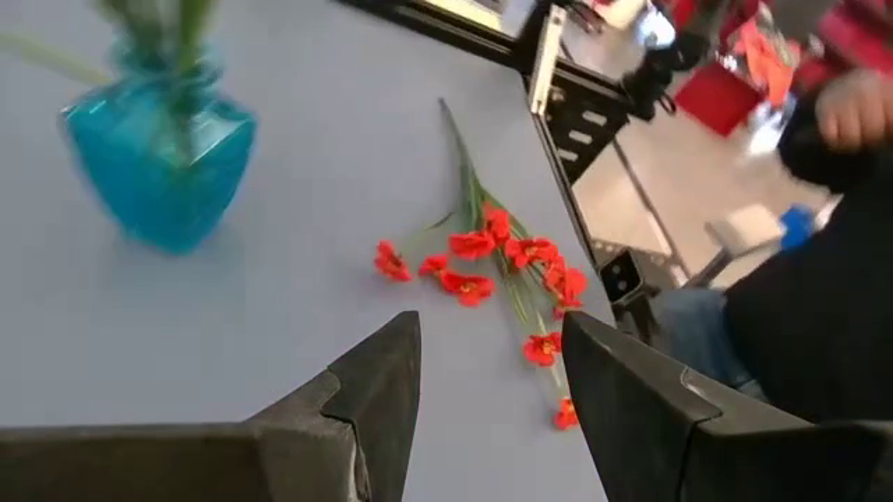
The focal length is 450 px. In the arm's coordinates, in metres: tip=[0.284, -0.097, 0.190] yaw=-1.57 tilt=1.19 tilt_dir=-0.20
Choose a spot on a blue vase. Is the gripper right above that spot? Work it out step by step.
Blue vase: at (162, 158)
Where the gripper would land: below the picture
Error right in the picture ~ -0.123 m
Error up in the picture ~ 0.128 m
Picture right, in the arm's axes = (cos(yaw), sin(yaw)) = (cos(-1.57), sin(-1.57)) = (0.001, -1.000)
Picture up, in the arm's axes = (-sin(yaw), cos(yaw)) = (1.000, 0.001)
Move = error right * picture right + error up * picture up = -0.123 * (0.001, -1.000) + 0.128 * (1.000, 0.001) = (0.128, 0.123) m
New position = tip + move = (0.284, -0.097) + (0.128, 0.123) = (0.412, 0.026) m
Distance to move = sqrt(0.128**2 + 0.123**2) = 0.178 m
Lined up (within 0.02 m)? 0.178 >= 0.02, so no
